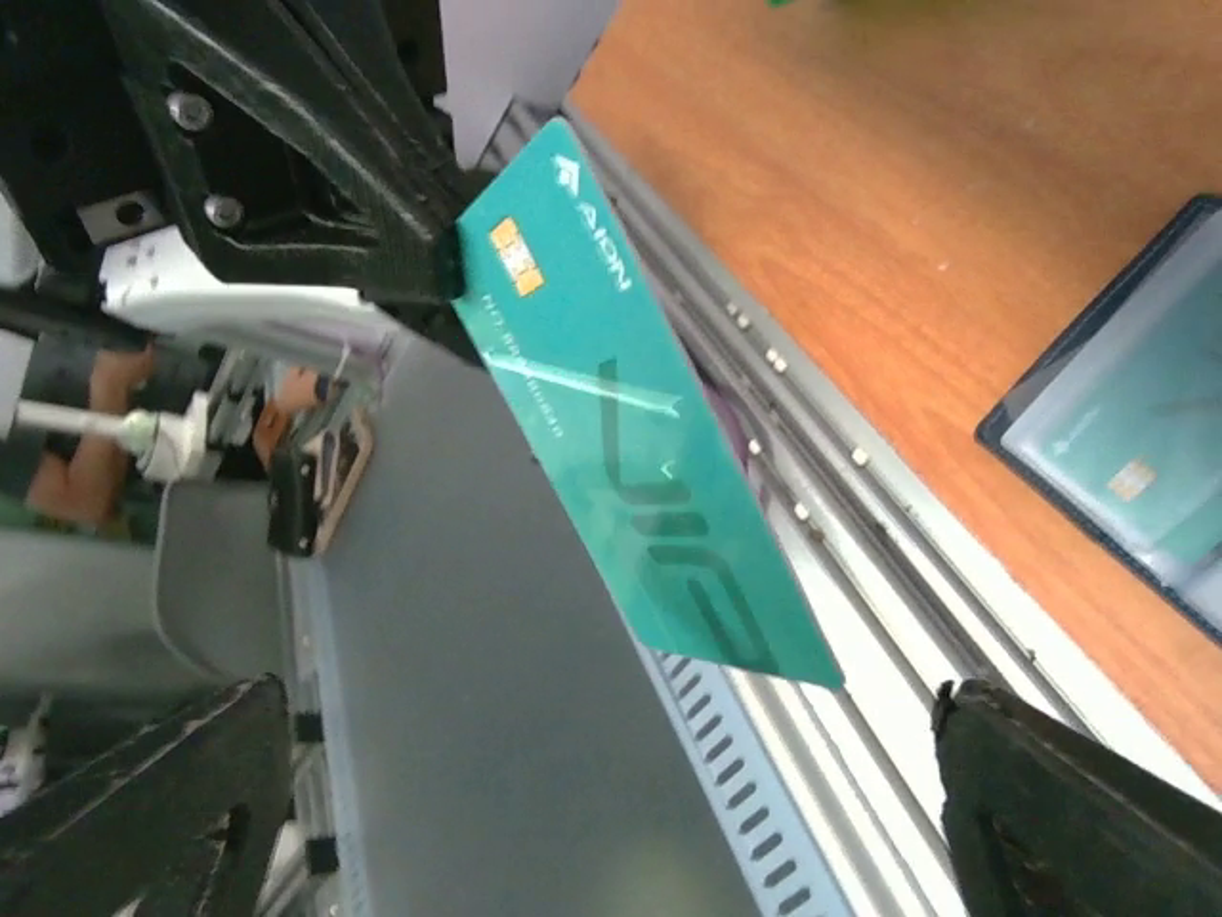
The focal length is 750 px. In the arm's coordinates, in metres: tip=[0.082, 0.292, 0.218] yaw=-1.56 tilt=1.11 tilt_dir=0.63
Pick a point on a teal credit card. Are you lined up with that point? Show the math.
Teal credit card: at (583, 354)
Where the gripper would land if it went straight down: (1150, 728)
Error right in the image: about 0.001 m
Error up in the image: about 0.050 m
Image right, in the arm's axes = (cos(yaw), sin(yaw)) = (cos(-1.56), sin(-1.56)) = (0.011, -1.000)
Image up, in the arm's axes = (-sin(yaw), cos(yaw)) = (1.000, 0.011)
Move = error right * image right + error up * image up = 0.001 * (0.011, -1.000) + 0.050 * (1.000, 0.011) = (0.050, 0.000) m
Goal = tip + move = (0.082, 0.292) + (0.050, 0.000) = (0.132, 0.292) m
Length of the move = sqrt(0.050^2 + 0.000^2) = 0.050 m
Lined up (within 0.02 m)? 0.050 >= 0.02, so no
